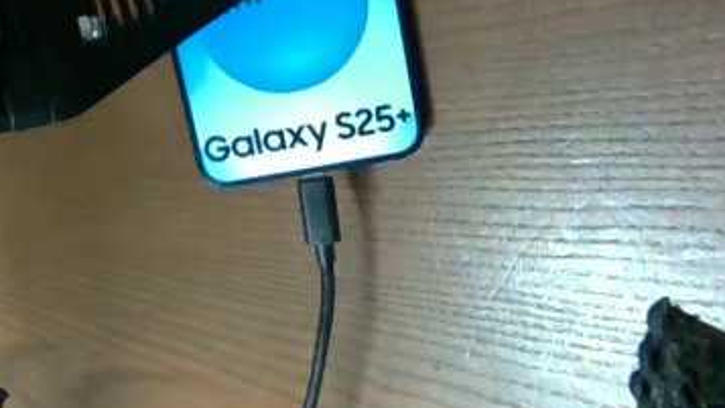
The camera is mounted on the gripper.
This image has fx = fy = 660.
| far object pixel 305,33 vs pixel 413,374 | Pixel 413,374. |
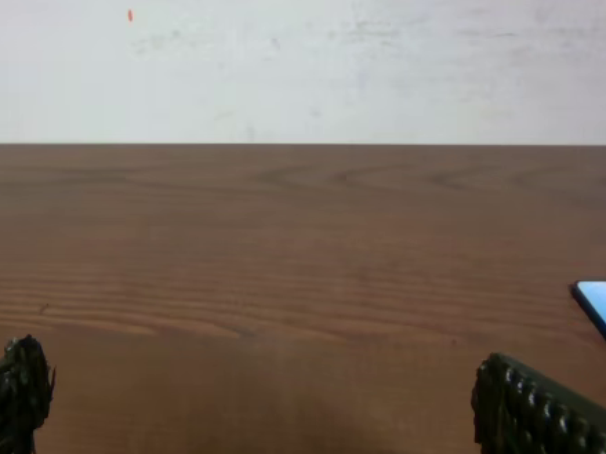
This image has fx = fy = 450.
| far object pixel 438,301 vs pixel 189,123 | Pixel 189,123. |
